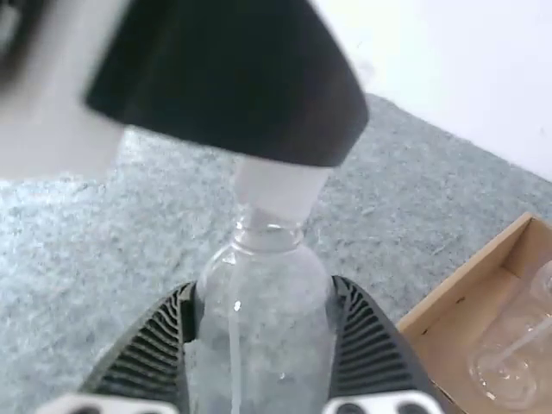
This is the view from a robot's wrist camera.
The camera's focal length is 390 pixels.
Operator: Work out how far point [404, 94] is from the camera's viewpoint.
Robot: 44 cm
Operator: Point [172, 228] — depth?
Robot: 29 cm
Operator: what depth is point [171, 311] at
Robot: 11 cm
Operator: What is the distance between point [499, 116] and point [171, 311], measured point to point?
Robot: 39 cm
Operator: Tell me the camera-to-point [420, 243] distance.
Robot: 31 cm
